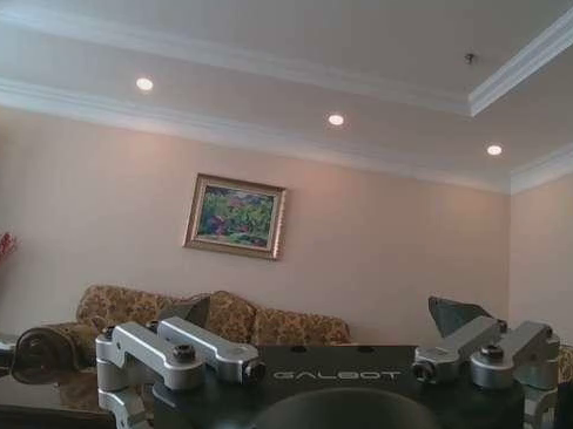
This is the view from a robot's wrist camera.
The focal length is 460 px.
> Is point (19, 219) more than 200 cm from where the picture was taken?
Yes
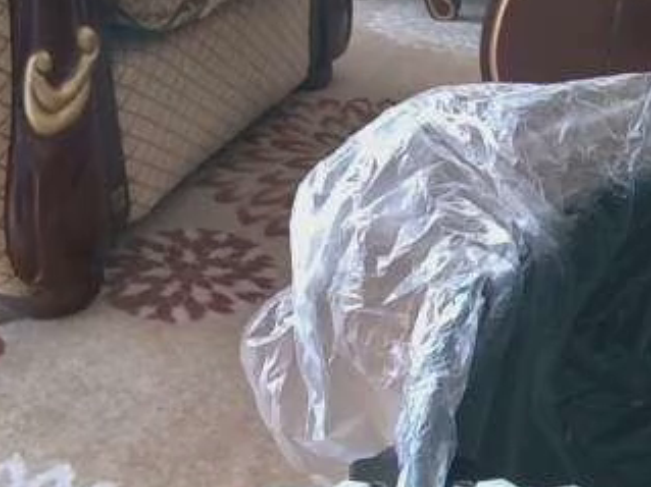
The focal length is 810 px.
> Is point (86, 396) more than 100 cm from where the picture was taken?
No
